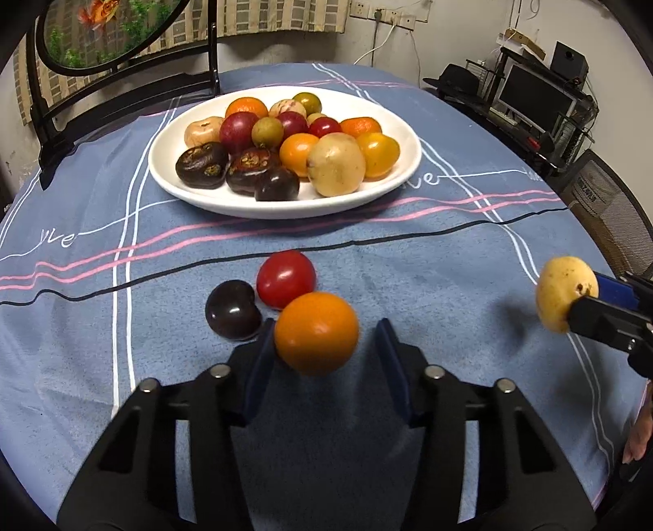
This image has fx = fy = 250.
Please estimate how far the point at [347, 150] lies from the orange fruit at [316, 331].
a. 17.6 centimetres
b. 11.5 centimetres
b
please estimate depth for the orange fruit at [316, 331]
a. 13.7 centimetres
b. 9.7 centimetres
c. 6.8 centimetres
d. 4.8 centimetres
b
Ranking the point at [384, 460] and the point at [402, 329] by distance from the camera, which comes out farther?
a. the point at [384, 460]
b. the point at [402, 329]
b
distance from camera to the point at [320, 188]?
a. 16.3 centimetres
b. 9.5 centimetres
a
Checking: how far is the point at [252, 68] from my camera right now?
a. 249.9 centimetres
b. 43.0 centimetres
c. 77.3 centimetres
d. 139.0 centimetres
b
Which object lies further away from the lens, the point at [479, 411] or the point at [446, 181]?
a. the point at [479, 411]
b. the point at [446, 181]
b
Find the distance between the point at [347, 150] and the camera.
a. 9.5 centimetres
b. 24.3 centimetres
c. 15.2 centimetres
c
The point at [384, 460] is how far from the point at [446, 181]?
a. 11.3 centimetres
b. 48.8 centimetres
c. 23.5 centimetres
c
